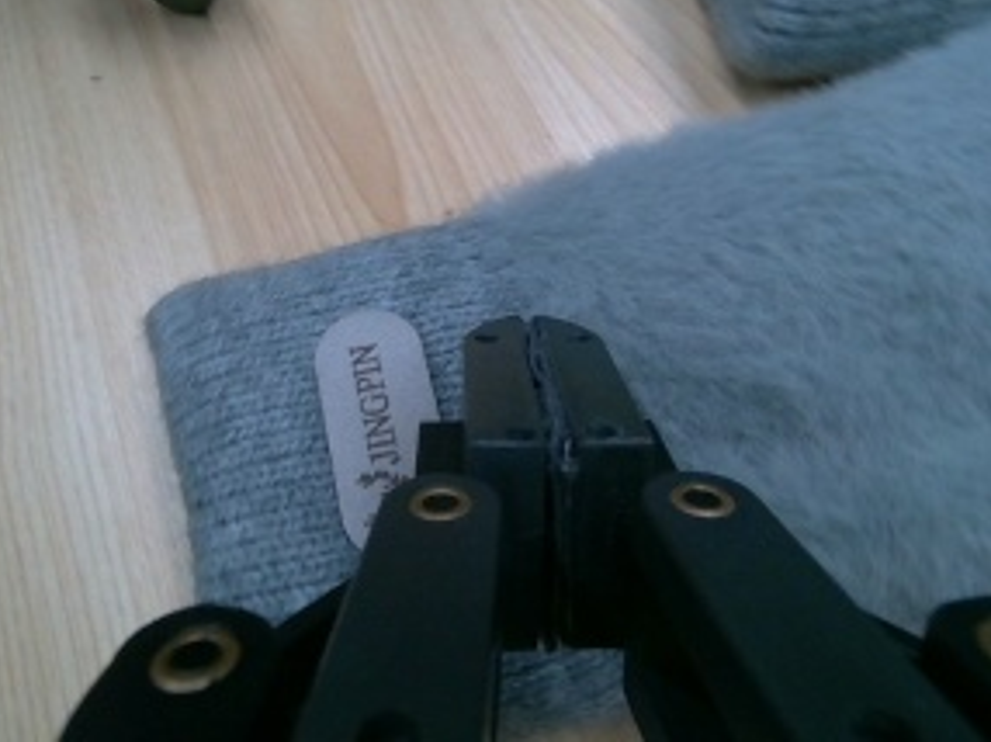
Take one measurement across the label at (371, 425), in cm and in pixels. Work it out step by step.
True size ≈ 1.7 cm
Edges: (328, 433), (437, 414)
Size in the image = √((437 - 328)² + (433 - 414)²) = 111 px
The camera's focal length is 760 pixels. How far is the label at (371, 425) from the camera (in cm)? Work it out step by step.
Depth = focal length · true size / size in the image = 760 · 1.7 / 111 = 11.6 cm
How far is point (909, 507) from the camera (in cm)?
9.9
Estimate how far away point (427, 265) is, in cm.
13.8
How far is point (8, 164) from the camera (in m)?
0.175
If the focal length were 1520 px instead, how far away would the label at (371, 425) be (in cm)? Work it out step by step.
Depth = focal length · true size / size in the image = 1520 · 1.7 / 111 = 23.3 cm
